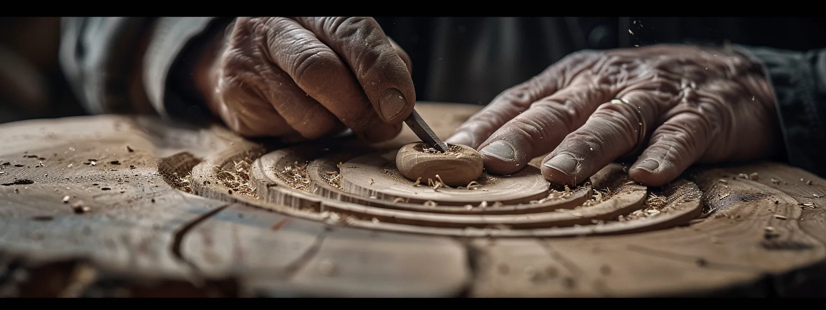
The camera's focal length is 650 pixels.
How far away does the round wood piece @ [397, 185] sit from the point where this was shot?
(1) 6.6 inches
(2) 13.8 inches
(2)

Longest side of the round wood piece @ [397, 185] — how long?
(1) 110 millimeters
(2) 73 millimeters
(1)

